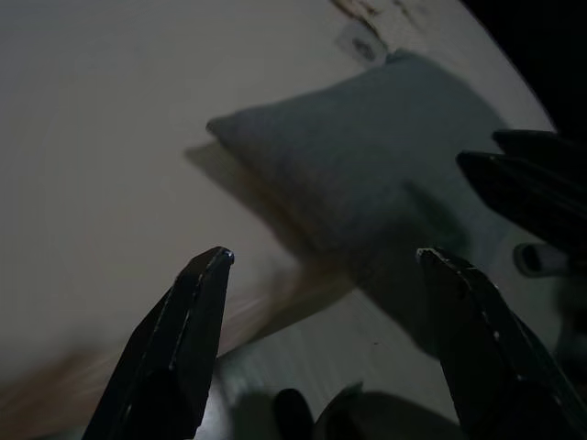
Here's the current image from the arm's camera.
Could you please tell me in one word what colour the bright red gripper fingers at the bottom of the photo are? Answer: Black
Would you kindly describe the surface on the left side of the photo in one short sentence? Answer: It is a pale, smooth, flat surface in dim light.
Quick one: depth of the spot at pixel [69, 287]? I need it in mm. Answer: 293 millimetres
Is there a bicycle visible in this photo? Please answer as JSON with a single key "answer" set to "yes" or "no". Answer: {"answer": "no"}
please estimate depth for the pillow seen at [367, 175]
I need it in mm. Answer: 324 millimetres
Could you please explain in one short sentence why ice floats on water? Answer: Ice floats because it is less dense than liquid water.
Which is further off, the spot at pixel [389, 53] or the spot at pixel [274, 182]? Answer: the spot at pixel [389, 53]
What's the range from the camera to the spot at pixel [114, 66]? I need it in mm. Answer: 416 millimetres
